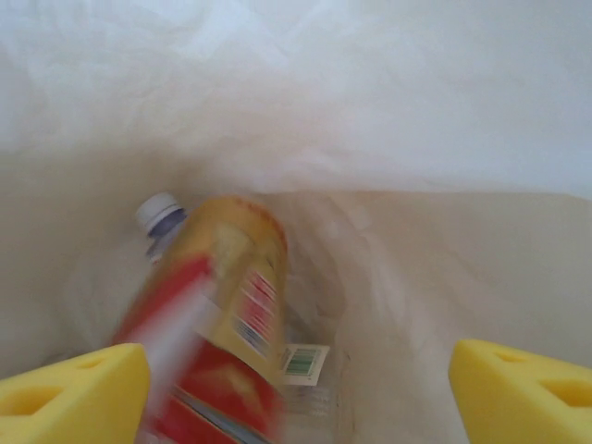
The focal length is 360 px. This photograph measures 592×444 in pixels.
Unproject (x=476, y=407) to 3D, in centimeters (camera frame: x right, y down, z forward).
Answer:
(4.2, 4.2, 8.1)

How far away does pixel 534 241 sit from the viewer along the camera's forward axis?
300mm

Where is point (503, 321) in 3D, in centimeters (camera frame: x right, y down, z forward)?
(17.1, 7.9, 29.1)

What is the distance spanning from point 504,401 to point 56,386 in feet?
0.286

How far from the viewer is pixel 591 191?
0.304m

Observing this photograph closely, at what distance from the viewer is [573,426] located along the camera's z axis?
5.5cm

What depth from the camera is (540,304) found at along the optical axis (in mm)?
295

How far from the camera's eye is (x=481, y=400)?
79 mm

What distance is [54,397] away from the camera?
2.65 inches

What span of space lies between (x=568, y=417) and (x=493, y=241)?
27.0 cm

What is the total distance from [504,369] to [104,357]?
0.280 ft

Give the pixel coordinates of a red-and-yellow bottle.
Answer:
(223, 315)

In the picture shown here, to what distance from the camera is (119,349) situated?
85mm

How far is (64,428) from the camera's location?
61 mm
